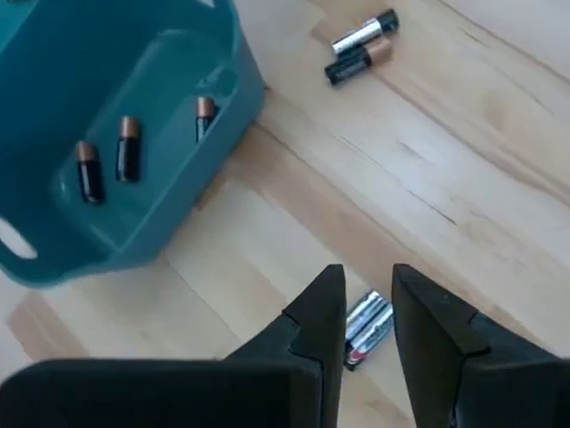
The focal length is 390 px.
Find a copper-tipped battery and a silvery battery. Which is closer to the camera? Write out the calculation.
Copper-tipped battery: pixel (88, 162), depth ≈ 30.0 cm
Silvery battery: pixel (378, 328), depth ≈ 24.0 cm
Depths: 24.0 < 30.0
Closer to the camera: silvery battery
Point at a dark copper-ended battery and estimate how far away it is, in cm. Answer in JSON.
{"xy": [207, 105], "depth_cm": 28.5}
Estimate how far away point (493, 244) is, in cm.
24.0
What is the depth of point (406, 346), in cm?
9.6
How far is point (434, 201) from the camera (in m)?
0.252
